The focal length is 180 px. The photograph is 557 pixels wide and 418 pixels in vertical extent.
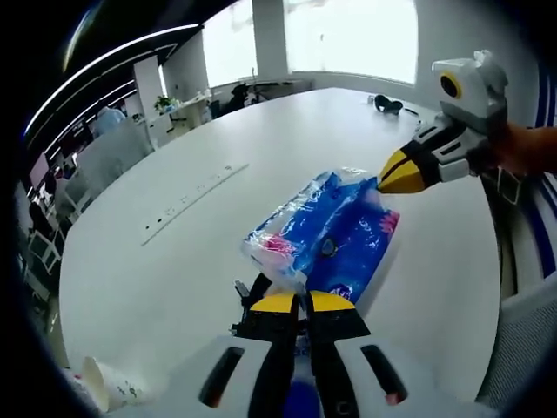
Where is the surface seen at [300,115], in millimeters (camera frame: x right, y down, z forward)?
(18, -408, 684)

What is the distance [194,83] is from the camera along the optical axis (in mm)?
3179

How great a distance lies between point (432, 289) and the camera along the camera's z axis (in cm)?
17.3

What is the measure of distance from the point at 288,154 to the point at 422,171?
335 mm

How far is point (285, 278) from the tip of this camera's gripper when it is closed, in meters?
0.008

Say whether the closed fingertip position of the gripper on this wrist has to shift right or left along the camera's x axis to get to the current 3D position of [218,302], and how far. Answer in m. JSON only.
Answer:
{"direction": "left", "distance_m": 0.091}

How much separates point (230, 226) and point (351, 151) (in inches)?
13.16

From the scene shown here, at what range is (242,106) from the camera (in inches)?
81.32

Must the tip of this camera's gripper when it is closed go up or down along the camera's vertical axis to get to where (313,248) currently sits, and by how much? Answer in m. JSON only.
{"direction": "up", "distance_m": 0.024}

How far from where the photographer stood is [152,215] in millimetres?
309

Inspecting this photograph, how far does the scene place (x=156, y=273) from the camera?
21.2 cm

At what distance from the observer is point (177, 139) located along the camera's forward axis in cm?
67.1

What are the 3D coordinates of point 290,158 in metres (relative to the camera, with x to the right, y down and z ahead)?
(-0.014, -0.130, 0.414)

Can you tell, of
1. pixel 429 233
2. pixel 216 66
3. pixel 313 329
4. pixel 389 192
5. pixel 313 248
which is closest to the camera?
pixel 313 329

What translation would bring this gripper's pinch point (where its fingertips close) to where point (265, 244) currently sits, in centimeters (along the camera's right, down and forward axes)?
(-2.3, -2.6, 2.4)

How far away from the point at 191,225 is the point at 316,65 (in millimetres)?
2542

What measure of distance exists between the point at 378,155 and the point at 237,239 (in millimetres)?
374

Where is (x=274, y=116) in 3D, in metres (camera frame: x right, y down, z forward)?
(-0.092, -0.416, 0.700)

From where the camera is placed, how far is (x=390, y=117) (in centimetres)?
67.9

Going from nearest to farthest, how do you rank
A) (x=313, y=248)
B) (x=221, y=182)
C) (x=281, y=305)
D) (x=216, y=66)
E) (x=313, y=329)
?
(x=313, y=329) < (x=281, y=305) < (x=313, y=248) < (x=221, y=182) < (x=216, y=66)

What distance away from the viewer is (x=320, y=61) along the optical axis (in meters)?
1.75

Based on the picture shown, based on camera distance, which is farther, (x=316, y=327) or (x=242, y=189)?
(x=242, y=189)

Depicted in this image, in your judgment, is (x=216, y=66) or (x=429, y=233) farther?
(x=216, y=66)

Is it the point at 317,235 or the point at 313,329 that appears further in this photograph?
the point at 317,235

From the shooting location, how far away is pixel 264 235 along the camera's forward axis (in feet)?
0.51

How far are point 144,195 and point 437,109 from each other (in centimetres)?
236.3

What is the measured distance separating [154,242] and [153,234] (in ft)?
0.07
